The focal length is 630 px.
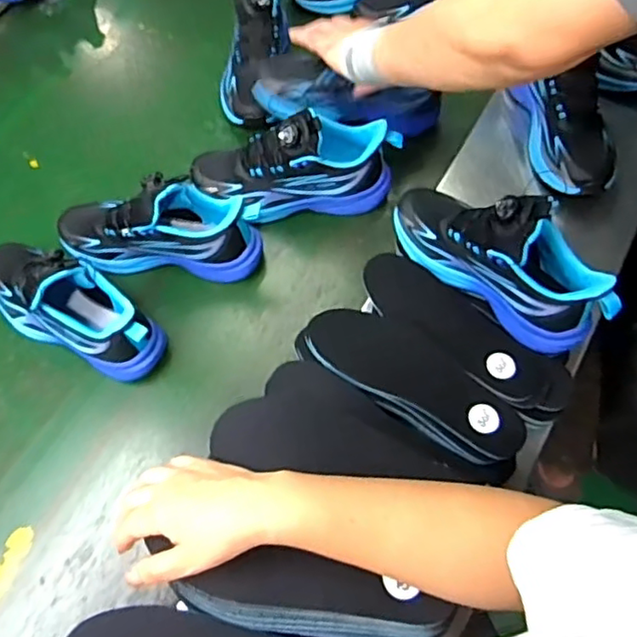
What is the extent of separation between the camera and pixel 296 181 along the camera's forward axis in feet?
2.495

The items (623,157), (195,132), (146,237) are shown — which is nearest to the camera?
(146,237)

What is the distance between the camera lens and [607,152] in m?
0.777

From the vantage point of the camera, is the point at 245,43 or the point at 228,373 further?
the point at 245,43

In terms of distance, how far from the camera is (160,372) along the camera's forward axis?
720mm

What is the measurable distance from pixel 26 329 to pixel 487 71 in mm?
571

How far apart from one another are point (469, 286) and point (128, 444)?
409 mm

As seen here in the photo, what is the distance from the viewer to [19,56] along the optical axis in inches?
38.31

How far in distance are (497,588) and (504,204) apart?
34.7 centimetres

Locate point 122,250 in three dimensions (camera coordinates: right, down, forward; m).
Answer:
(-0.234, -0.081, 0.739)

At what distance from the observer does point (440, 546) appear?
39.8 centimetres

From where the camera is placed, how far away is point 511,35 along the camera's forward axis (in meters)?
0.441

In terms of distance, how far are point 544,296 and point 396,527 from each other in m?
0.309

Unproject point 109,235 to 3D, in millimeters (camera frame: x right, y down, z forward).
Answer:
(-247, -98, 728)

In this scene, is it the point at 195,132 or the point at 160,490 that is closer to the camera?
the point at 160,490

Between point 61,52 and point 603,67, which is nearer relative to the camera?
point 603,67

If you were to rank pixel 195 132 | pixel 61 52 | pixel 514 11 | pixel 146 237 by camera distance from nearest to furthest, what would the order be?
pixel 514 11
pixel 146 237
pixel 195 132
pixel 61 52

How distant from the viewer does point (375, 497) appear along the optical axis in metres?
0.410

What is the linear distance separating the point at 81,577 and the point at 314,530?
0.337 meters

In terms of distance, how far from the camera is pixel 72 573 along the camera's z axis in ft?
2.039

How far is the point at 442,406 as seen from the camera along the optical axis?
0.605 metres

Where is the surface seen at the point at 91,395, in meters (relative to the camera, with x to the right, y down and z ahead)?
(-0.259, 0.087, 0.704)

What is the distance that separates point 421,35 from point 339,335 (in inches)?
10.98
